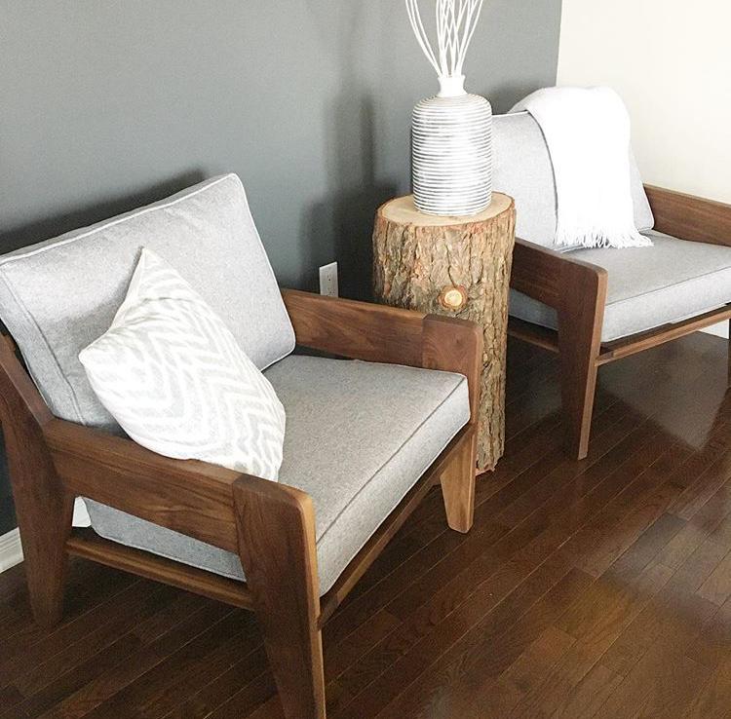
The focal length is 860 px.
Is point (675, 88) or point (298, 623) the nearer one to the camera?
point (298, 623)

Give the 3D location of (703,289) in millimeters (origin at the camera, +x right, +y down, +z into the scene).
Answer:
(900, -186, 2291)

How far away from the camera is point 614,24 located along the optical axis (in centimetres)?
285

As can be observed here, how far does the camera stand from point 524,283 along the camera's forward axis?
2.22 metres

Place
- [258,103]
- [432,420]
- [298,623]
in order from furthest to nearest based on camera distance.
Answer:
[258,103] → [432,420] → [298,623]

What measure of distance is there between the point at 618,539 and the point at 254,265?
103 cm

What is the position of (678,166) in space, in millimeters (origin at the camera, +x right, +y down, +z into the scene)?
(1039, -642, 2850)

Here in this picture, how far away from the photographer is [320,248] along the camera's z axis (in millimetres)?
2412

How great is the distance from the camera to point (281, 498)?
1.26 metres

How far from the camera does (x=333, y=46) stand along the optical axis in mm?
2244

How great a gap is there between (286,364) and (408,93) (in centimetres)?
105

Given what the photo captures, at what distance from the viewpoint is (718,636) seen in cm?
170

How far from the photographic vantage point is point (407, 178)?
8.63ft

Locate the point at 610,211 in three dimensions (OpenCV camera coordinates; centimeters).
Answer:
(72, -43, 251)

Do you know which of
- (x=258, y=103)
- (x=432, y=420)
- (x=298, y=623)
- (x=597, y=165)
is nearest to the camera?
(x=298, y=623)

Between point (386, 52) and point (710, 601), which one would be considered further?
point (386, 52)

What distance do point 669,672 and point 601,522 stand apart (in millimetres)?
454

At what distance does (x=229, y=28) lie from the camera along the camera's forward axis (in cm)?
199

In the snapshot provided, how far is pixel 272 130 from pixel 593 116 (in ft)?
3.19

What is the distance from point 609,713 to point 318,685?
1.77ft

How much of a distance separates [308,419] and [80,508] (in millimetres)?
554

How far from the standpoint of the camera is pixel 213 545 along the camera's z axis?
1.39 metres

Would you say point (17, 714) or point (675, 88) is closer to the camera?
point (17, 714)
